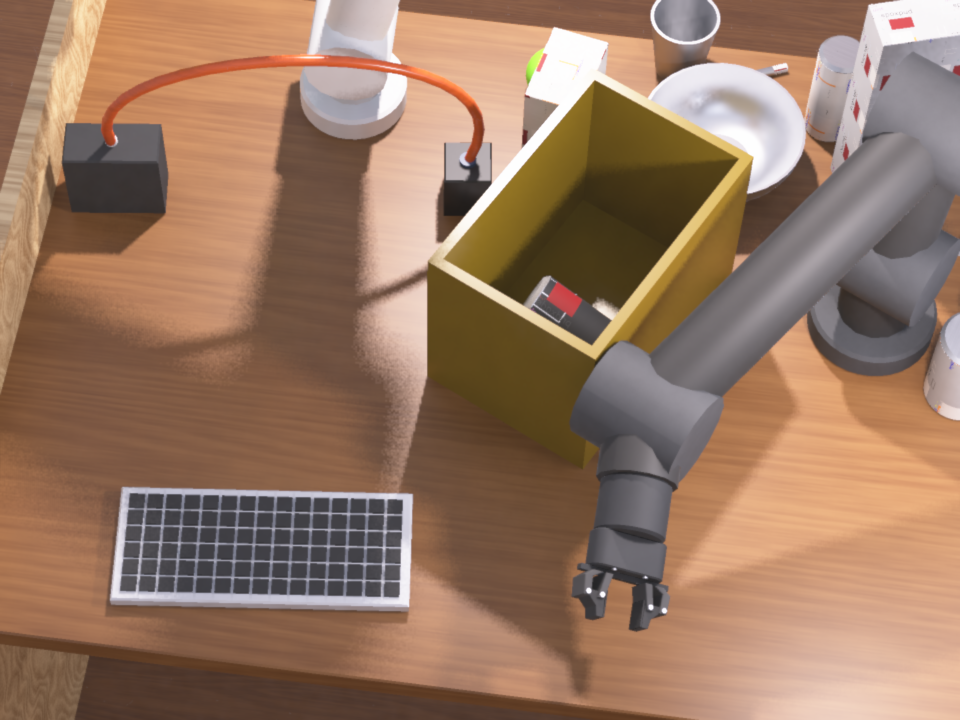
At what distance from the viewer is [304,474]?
2.600 metres

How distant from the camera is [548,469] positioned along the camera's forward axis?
102.72 inches

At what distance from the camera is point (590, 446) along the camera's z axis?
258.7 cm

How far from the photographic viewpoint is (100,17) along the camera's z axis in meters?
2.909

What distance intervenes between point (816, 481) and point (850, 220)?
0.324 meters

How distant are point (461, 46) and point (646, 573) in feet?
2.589

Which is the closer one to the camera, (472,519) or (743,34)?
(472,519)

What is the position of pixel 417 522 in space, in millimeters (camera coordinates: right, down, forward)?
(-65, 168, 2573)

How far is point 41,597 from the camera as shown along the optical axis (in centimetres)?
251.9

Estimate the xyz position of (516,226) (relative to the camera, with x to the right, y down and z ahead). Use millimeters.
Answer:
(39, -141, 2631)

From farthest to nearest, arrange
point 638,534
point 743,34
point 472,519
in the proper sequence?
point 743,34, point 472,519, point 638,534

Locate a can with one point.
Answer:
(830, 87)

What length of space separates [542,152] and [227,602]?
0.564 m

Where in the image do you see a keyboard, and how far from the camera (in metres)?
(263, 549), 2.534 metres

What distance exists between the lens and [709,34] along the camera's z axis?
2.853 m

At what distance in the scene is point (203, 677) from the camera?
329.3cm

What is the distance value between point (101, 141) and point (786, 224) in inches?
30.11

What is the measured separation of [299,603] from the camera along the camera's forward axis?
8.226ft

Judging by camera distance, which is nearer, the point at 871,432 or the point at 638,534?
the point at 638,534
